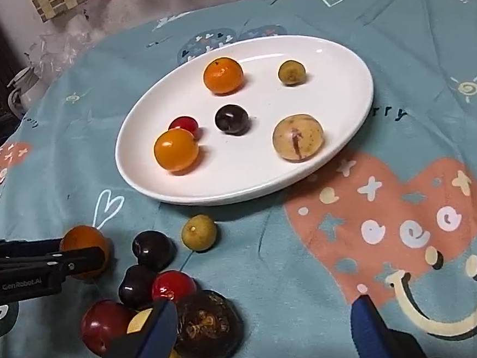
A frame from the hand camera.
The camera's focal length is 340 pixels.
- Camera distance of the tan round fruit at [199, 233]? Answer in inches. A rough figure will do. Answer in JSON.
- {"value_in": 9}
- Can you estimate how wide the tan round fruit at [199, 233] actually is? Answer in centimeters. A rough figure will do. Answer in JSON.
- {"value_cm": 3}
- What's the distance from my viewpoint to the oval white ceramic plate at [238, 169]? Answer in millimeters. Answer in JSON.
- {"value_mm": 286}
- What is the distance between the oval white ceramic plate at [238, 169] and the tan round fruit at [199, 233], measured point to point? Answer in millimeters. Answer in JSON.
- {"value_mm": 74}
